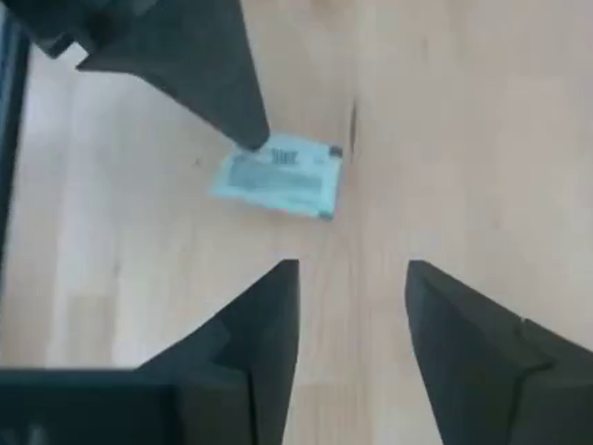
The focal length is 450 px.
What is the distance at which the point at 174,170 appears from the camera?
0.809 feet

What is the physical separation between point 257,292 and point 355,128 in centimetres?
14.6

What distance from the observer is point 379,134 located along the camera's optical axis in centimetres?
20.9

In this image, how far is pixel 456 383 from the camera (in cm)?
7.8

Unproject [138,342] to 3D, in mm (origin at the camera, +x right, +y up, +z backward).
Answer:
(-82, -62, -235)

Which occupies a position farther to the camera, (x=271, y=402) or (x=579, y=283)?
(x=579, y=283)

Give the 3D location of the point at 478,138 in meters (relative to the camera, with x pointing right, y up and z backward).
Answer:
(0.081, 0.037, -0.193)

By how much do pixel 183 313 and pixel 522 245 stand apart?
0.163 m

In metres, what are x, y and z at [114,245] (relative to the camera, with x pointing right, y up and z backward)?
(-0.102, -0.013, -0.252)

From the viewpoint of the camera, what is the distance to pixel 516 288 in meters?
0.177

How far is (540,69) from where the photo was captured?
0.619 feet

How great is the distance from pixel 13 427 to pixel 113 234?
233 millimetres

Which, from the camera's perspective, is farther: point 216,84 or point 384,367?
point 384,367

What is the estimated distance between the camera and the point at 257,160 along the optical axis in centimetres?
21.3

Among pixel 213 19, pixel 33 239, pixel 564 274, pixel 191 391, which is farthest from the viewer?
pixel 33 239

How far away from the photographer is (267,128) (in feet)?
0.617

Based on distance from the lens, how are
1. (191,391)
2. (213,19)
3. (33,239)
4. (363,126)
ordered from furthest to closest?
(33,239)
(363,126)
(213,19)
(191,391)

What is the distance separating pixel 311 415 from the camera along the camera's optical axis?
0.643 feet

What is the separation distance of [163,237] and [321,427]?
0.125 meters

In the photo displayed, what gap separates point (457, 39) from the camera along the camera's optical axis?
204mm

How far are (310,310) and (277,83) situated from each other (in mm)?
119

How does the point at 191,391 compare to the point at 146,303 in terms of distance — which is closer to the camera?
the point at 191,391

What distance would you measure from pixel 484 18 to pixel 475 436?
19.3cm
